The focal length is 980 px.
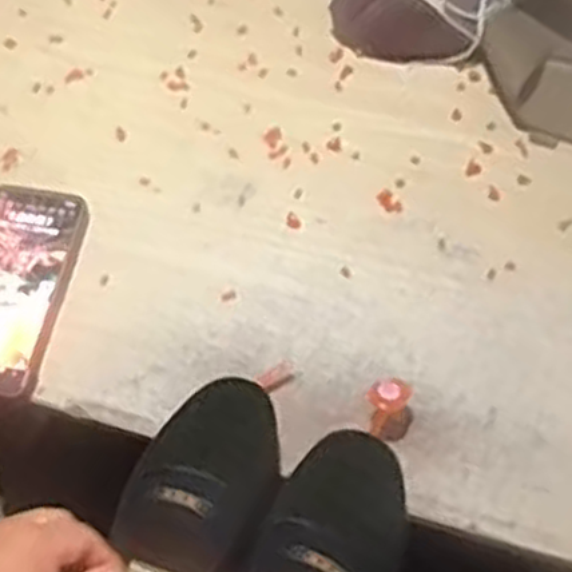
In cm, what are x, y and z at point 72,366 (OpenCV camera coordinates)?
(-15.0, 5.7, 67.8)

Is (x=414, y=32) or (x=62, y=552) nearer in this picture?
(x=62, y=552)

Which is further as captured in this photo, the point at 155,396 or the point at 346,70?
the point at 346,70

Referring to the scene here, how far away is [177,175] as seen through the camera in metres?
0.760

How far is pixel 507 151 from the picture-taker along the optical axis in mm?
765

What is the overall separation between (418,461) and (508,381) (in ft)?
0.280

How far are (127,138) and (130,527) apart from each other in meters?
0.329

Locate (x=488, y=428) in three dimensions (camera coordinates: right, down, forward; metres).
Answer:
(0.133, 0.095, 0.657)

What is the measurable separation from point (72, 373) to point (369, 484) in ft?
0.724

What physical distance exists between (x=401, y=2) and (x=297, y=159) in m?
0.145

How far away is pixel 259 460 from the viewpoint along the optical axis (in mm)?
616

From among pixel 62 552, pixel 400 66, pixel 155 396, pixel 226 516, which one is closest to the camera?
pixel 62 552

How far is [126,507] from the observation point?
591mm

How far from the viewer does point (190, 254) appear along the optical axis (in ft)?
2.377

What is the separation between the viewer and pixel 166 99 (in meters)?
0.797

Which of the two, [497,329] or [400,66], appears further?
[400,66]

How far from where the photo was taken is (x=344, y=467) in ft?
1.993

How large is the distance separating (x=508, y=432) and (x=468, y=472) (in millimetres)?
40

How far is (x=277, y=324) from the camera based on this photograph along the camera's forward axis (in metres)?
0.695

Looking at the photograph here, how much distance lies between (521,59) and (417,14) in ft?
0.296

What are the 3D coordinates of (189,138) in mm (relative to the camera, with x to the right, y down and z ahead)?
(-77, -116, 776)

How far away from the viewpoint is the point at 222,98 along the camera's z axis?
0.795m

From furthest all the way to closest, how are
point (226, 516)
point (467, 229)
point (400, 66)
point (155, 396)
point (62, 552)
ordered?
point (400, 66), point (467, 229), point (155, 396), point (226, 516), point (62, 552)
